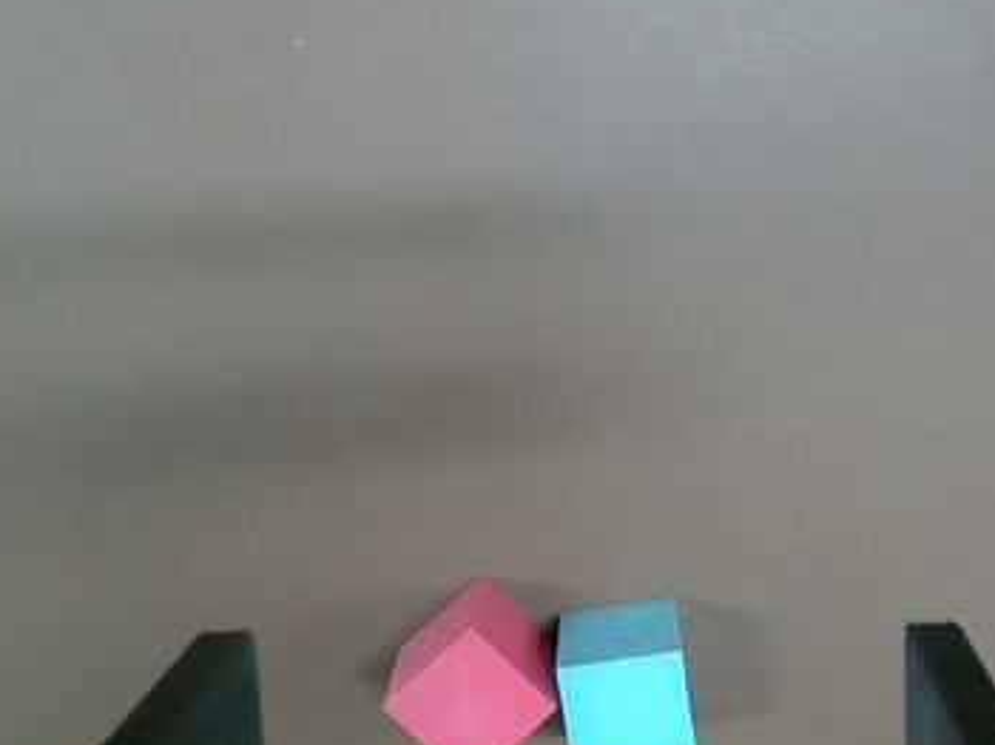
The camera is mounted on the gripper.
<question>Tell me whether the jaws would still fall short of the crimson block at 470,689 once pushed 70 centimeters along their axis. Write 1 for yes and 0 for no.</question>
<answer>0</answer>
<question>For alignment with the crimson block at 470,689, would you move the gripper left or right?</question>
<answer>Left</answer>
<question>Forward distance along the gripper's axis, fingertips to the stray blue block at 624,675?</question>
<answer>34.7 centimeters</answer>
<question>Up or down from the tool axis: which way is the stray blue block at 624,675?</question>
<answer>Down</answer>
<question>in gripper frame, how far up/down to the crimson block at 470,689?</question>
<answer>Down by 19.4 centimeters</answer>
